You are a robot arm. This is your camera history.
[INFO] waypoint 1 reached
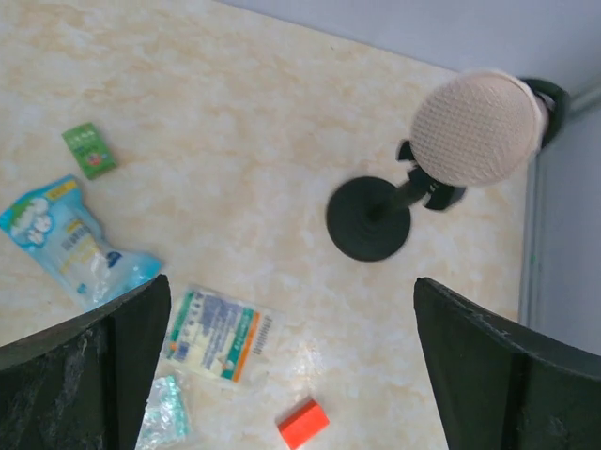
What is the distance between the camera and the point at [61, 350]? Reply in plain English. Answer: The point at [61, 350] is at a depth of 8.0 cm.
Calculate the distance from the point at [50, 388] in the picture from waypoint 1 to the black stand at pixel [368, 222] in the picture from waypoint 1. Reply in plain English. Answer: The point at [50, 388] in the picture from waypoint 1 and the black stand at pixel [368, 222] in the picture from waypoint 1 sit about 45.0 cm from each other.
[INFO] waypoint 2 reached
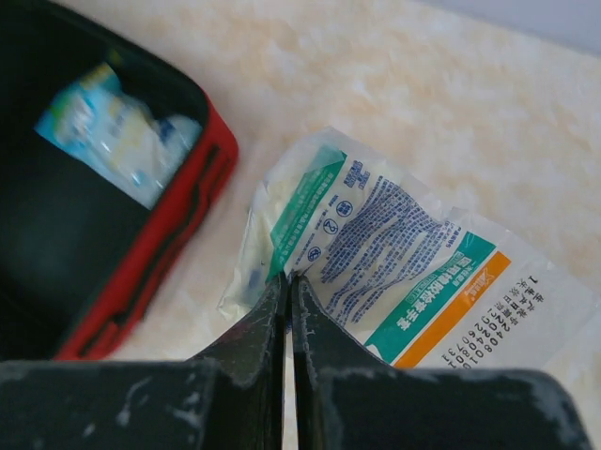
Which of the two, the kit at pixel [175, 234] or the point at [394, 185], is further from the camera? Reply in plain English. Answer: Measured from the camera, the farther of the kit at pixel [175, 234] and the point at [394, 185] is the kit at pixel [175, 234].
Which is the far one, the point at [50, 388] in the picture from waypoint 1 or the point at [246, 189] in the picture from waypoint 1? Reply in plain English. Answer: Of the point at [50, 388] in the picture from waypoint 1 and the point at [246, 189] in the picture from waypoint 1, the more distant from the viewpoint is the point at [246, 189] in the picture from waypoint 1.
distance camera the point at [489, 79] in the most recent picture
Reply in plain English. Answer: The point at [489, 79] in the most recent picture is at a depth of 36.4 cm.
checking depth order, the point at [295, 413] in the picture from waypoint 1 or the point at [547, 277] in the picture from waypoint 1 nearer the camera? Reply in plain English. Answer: Between the point at [295, 413] in the picture from waypoint 1 and the point at [547, 277] in the picture from waypoint 1, the one more in the foreground is the point at [295, 413] in the picture from waypoint 1.
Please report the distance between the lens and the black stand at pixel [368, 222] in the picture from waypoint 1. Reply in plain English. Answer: The estimated depth of the black stand at pixel [368, 222] in the picture from waypoint 1 from the camera is 50.5 cm.
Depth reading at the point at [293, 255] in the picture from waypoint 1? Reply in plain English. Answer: Relative to the camera, the point at [293, 255] in the picture from waypoint 1 sits at a depth of 49.5 cm.
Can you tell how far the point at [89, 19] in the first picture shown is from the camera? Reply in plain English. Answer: Measured from the camera, the point at [89, 19] in the first picture shown is 50.8 cm away.
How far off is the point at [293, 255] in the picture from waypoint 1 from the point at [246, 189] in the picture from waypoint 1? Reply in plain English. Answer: The direct distance between the point at [246, 189] in the picture from waypoint 1 and the point at [293, 255] in the picture from waypoint 1 works out to 9.9 cm.
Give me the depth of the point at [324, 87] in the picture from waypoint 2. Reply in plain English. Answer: The range from the camera to the point at [324, 87] in the picture from waypoint 2 is 38.2 cm.
